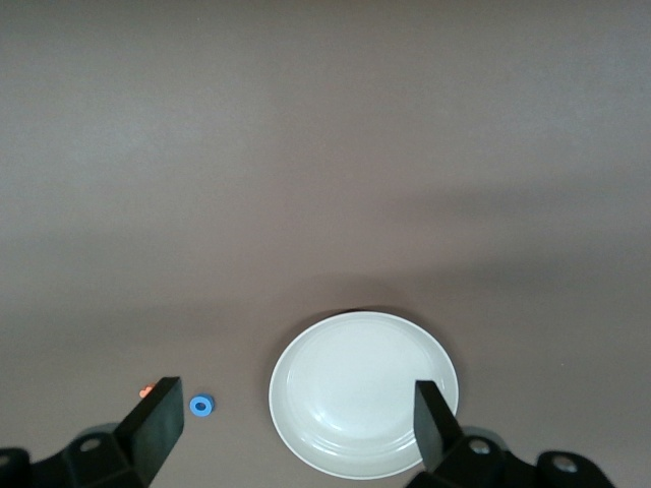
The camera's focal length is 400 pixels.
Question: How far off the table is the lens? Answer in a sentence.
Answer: It's 390mm up.

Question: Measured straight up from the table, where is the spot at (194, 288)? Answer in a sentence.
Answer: Its height is 0mm.

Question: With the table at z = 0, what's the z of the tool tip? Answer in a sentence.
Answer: The tips are 243mm up.

